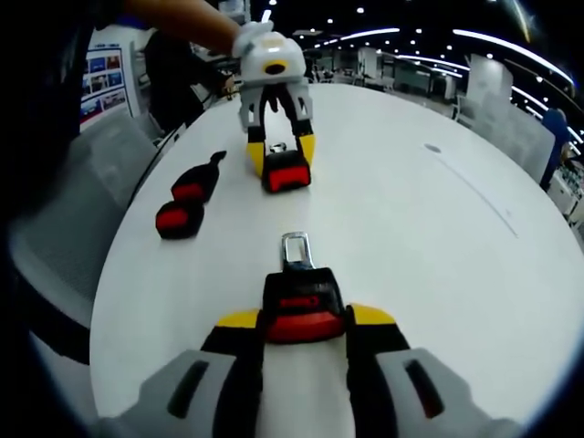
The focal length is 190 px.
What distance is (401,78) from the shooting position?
368.3 centimetres

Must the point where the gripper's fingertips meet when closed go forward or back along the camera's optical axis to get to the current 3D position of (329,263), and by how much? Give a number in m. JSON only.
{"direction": "forward", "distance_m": 0.031}

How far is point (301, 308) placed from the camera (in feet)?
0.337

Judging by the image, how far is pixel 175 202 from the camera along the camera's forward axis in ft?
0.588

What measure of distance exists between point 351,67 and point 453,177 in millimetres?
6006

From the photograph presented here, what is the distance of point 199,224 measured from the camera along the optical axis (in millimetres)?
187

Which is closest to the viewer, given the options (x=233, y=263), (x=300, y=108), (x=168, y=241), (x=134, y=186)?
(x=233, y=263)

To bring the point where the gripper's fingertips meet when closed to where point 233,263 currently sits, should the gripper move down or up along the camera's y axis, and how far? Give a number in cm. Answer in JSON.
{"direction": "up", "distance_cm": 2.8}

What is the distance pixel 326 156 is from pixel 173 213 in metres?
0.230

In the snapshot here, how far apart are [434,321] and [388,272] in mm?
61

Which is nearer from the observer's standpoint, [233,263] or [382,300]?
[382,300]

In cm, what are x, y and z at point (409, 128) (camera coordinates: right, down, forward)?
(30.8, -26.7, 42.4)

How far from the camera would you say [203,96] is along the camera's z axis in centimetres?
86.2

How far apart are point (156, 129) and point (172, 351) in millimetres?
1714

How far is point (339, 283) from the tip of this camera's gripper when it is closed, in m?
0.037

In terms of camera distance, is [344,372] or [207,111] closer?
[344,372]

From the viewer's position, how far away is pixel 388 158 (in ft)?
0.937

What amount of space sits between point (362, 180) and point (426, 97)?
5913 millimetres

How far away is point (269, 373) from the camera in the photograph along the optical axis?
97 millimetres

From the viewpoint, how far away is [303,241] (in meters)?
0.165

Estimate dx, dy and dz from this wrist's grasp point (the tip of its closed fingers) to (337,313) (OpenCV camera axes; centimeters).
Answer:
(1.8, -1.1, -2.4)

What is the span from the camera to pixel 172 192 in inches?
7.79

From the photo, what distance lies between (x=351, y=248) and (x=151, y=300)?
0.636 ft

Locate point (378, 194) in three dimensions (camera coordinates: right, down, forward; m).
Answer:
(0.096, -0.036, 0.217)

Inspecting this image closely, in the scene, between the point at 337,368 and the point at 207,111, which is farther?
the point at 207,111

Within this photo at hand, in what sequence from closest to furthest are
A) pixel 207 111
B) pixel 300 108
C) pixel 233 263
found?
pixel 233 263 < pixel 300 108 < pixel 207 111

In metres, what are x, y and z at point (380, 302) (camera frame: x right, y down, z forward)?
(0.062, 0.059, 0.128)
